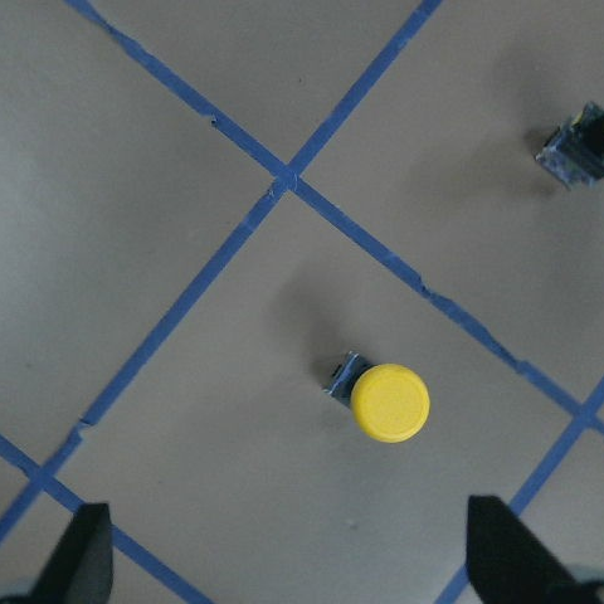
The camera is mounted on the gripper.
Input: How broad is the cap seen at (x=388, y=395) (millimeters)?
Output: approx. 39 mm
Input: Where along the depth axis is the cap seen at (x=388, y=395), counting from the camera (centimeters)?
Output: approx. 28.9 cm
